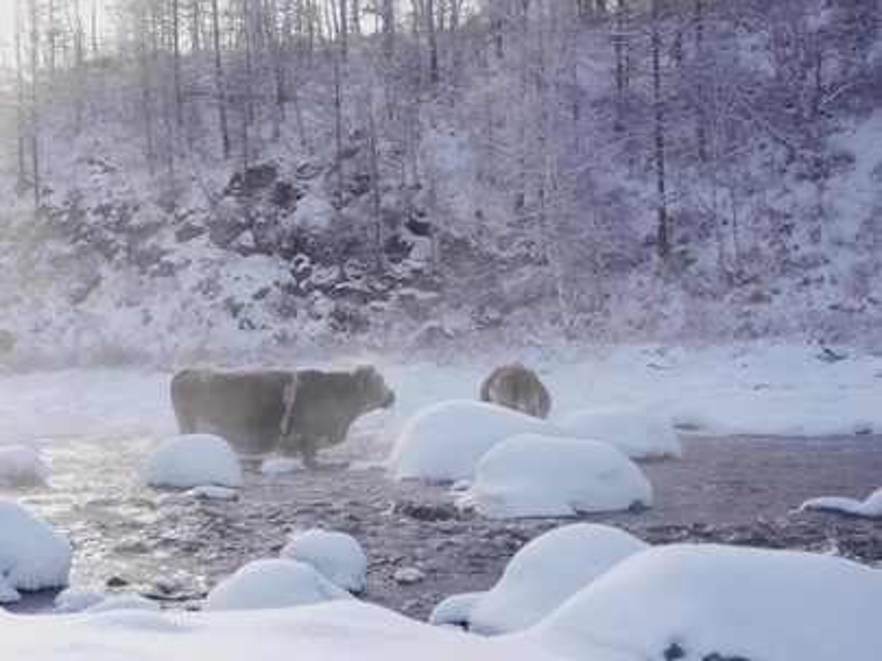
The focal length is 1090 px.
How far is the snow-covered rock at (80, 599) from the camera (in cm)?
687.1
